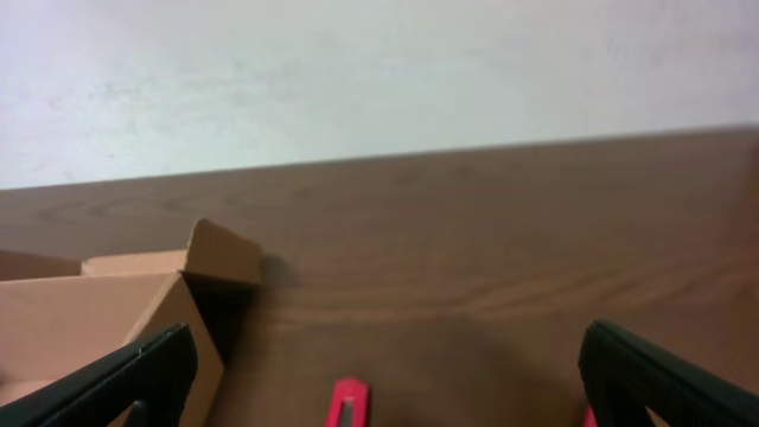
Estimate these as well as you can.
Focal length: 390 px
side shift to align with the red marker at column 349, row 409 ... Left 0.02 metres.
forward reach from the jaw tips to the red marker at column 349, row 409 ... 0.11 metres.
Image vertical correction to aim the fingers at the red marker at column 349, row 409 ... Down.
